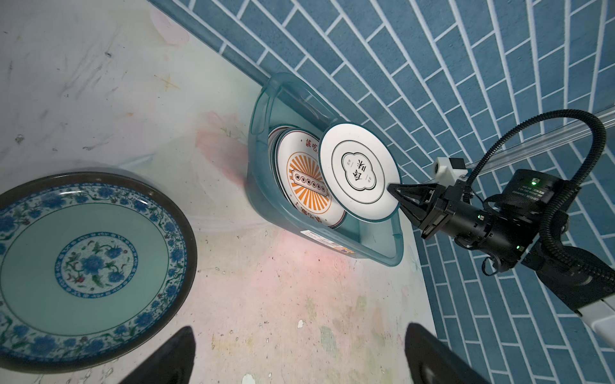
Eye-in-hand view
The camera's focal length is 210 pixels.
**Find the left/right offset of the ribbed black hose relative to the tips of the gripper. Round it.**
Right by 0.30 m

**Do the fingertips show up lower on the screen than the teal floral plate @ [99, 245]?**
Yes

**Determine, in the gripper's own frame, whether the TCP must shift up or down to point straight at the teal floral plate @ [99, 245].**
Down

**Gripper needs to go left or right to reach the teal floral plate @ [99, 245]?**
Left

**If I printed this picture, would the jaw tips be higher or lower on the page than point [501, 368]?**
Higher

